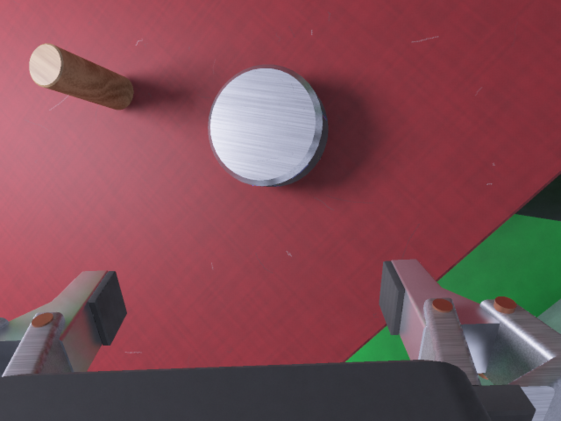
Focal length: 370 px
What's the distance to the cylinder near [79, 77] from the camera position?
26.7 centimeters
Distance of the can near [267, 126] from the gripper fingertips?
16.3 centimeters
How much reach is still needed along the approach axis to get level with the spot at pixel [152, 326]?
15.9 centimeters
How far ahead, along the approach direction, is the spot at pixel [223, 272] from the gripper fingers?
16.2 centimeters
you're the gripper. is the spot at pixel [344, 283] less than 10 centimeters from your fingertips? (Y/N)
N
